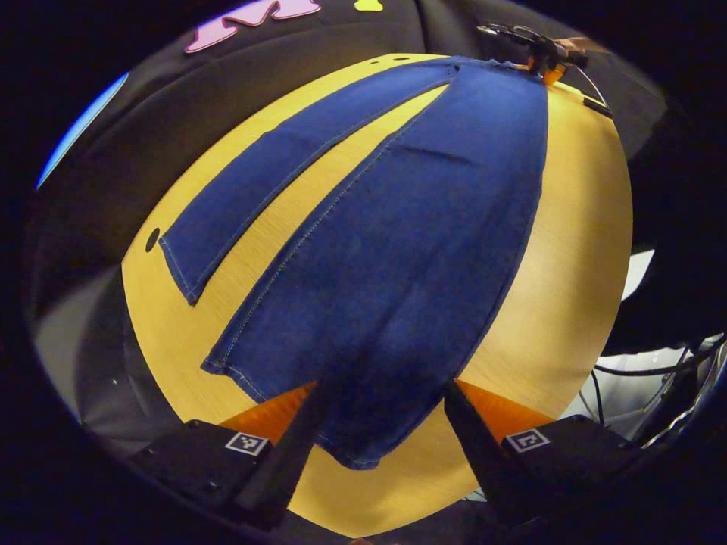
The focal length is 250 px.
Can you tell how far the yellow wooden desk at (x=567, y=250) is from the camera? Use centimeters. Roughly is fine.
=> Depth: 16 cm.
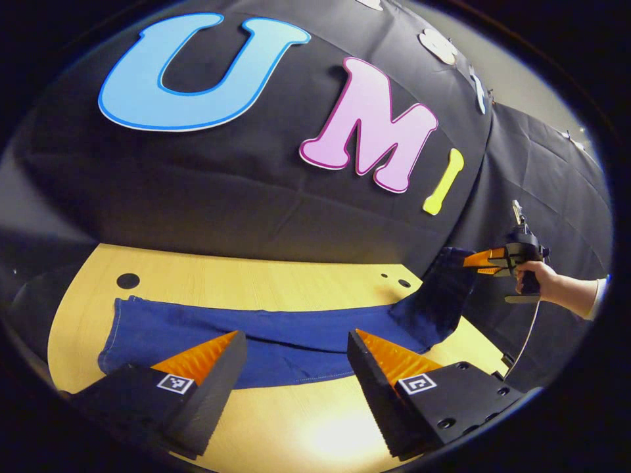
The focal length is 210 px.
Can you tell how far the surface at (x=355, y=136) is from the camera? Use centimeters. Roughly is fine.
=> Depth: 38 cm.
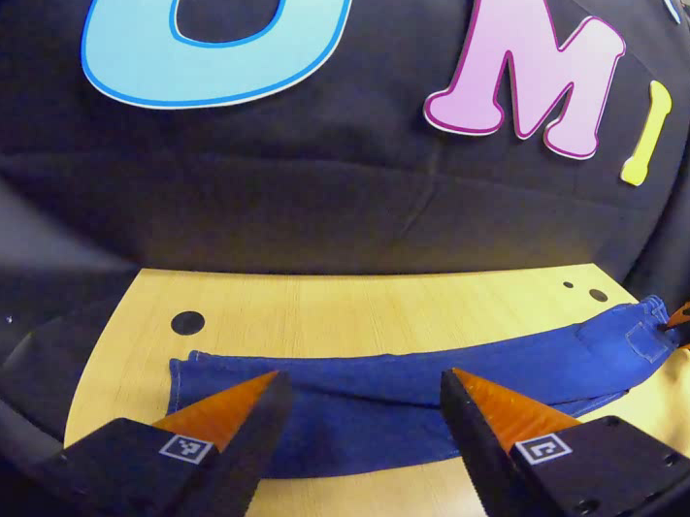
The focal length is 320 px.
Can you tell how far the wooden table at (x=370, y=308) is from the camera? Use centimeters. Roughly is fine.
=> Depth: 49 cm.
